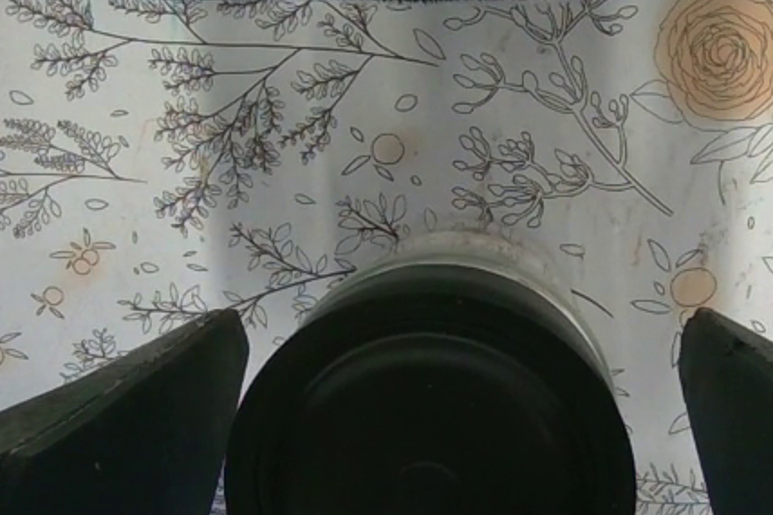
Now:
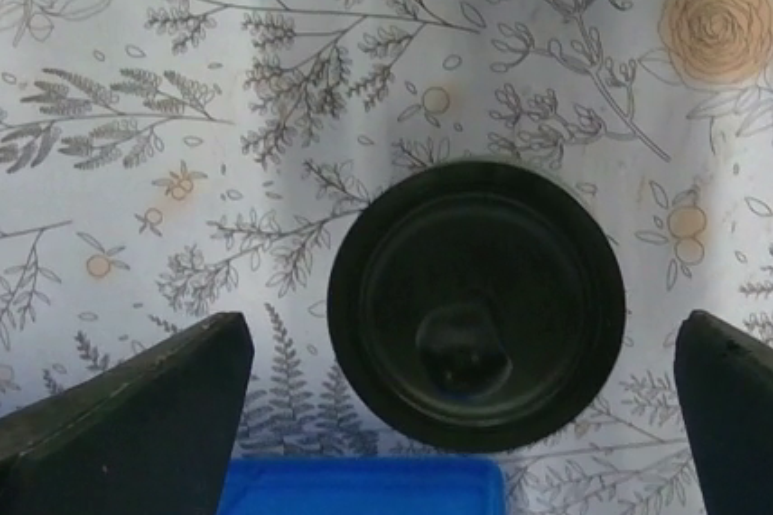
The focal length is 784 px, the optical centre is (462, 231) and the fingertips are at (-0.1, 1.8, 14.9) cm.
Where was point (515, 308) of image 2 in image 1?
[482, 489]
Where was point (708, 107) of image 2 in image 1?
[716, 149]
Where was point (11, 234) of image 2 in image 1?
out of view
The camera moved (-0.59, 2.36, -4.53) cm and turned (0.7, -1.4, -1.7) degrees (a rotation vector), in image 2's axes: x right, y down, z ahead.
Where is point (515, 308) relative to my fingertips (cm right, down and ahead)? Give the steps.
Same point in image 1: (482, 489)
Lens distortion: small
Corrected for the turn = (482, 489) rotated by (-0.7, 1.4, 1.7) degrees = (493, 501)
Shift in y = 501 - 308 = 193 px
Pixels from centre = 501 - 231 = 270 px
Depth = (focal length × move down - pixels from centre × move ahead) / shift = (784 × 2.36 - 270 × (-4.53)) / 193 = (1850.24 - (-1223.1)) / 193 = 3073.34 / 193 = 15.9 cm
Right of the camera = (x - centre x) × depth / focal length = (515 - 462) × 15.9 / 784 = 1.1 cm
Down from the camera = (y - centre y) × depth / focal length = (308 - 231) × 15.9 / 784 = 1.6 cm
From the fingertips = (right, down, depth) - fingertips = (1.1, 1.6, 15.9) - (-0.1, 1.8, 14.9) = (1.2, -0.2, 1.0) cm
Between the fingers? maybe
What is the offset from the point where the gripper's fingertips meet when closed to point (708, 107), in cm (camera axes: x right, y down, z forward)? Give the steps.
Same point in image 1: (716, 149)
Lens distortion: small
Corrected for the turn = (716, 149) rotated by (-0.7, 1.4, 1.7) degrees = (739, 166)
Shift in y = 166 - 107 = 59 px
Pixels from centre = 166 - 231 = -65 px
Depth = (focal length × move down - pixels from centre × move ahead) / shift = (784 × 2.36 - (-65) × (-4.53)) / 59 = (1850.24 - 294.45) / 59 = 1555.79 / 59 = 26.4 cm
Right of the camera = (x - centre x) × depth / focal length = (708 - 462) × 26.4 / 784 = 8.3 cm
Down from the camera = (y - centre y) × depth / focal length = (107 - 231) × 26.4 / 784 = -4.2 cm
From the fingertips = (right, down, depth) - fingertips = (8.3, -4.2, 26.4) - (-0.1, 1.8, 14.9) = (8.4, -6.0, 11.5) cm
Between the fingers? no
